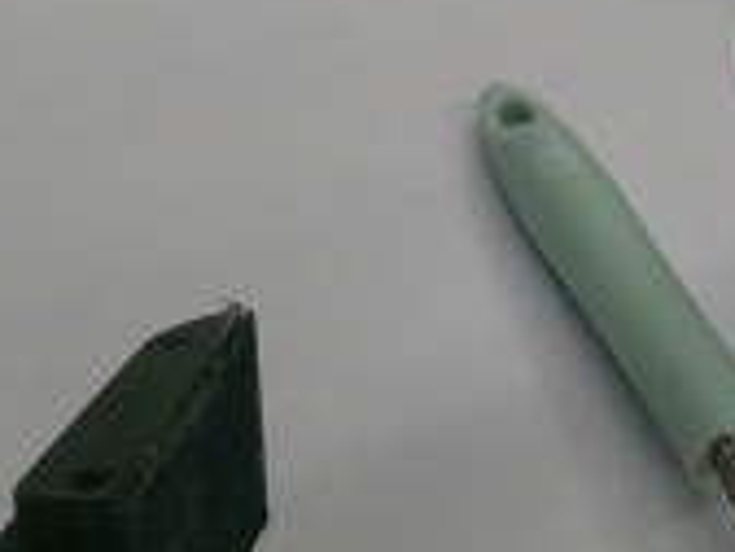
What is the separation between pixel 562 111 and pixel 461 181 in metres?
0.05

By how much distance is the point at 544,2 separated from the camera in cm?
31.6

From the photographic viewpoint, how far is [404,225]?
0.806 feet

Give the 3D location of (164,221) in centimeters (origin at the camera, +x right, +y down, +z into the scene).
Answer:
(-4.9, -1.3, 24.0)

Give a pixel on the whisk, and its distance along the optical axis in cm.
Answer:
(667, 339), 19.9 cm

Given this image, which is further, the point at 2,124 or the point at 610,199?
the point at 2,124

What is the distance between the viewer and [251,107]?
27.0 cm

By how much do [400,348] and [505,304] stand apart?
30 mm

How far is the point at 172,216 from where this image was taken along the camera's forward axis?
0.24 meters

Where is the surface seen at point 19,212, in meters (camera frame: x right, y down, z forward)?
(-0.083, -0.015, 0.238)

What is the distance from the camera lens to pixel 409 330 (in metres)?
0.22

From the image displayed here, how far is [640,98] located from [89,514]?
253 millimetres

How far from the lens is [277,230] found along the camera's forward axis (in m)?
0.24

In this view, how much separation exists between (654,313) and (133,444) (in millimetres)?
152

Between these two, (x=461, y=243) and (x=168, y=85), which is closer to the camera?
(x=461, y=243)

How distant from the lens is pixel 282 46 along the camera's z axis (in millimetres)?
289

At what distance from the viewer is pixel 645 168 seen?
26.8cm

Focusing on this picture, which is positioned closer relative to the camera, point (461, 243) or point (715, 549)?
point (715, 549)
